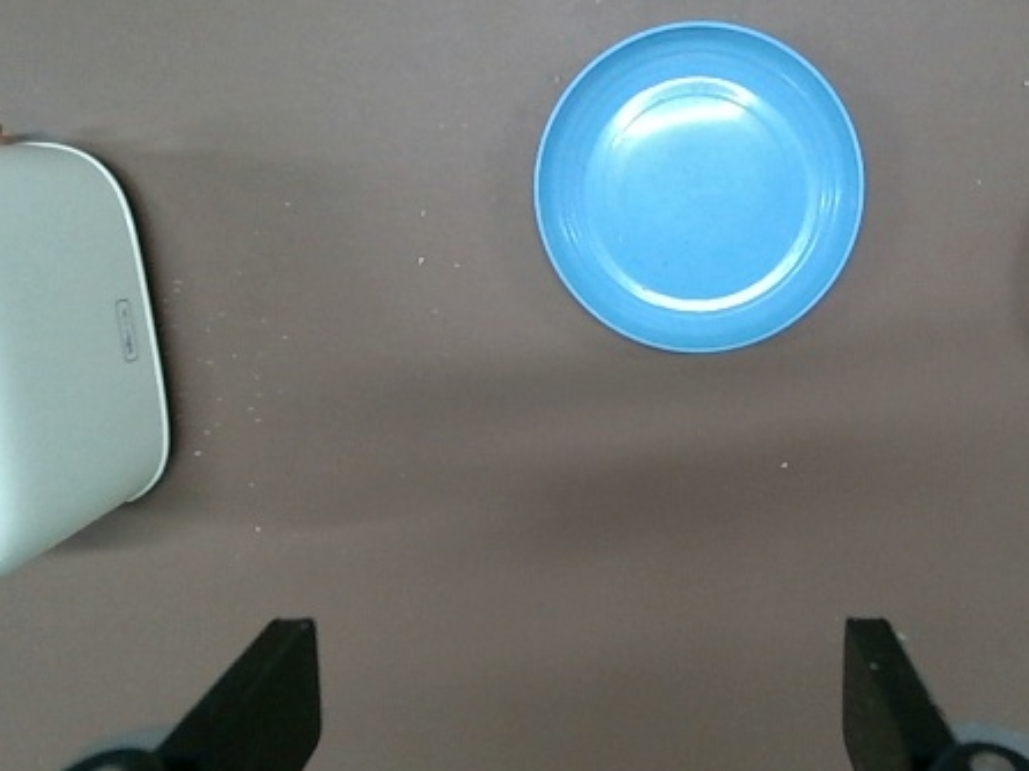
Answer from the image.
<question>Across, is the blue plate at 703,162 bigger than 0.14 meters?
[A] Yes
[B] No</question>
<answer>A</answer>
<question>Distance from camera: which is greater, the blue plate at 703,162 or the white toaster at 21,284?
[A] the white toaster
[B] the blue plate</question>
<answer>B</answer>
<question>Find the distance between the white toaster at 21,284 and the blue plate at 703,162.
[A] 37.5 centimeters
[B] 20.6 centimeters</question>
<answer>A</answer>
